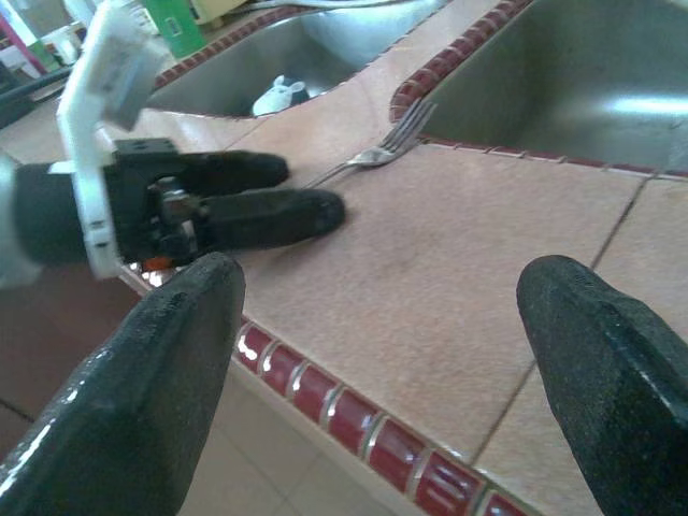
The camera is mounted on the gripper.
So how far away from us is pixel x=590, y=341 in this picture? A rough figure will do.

3 inches

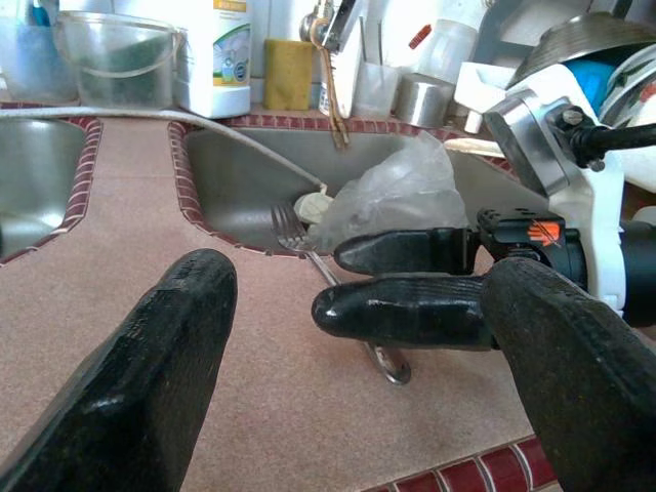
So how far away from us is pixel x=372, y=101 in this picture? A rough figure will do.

24 inches

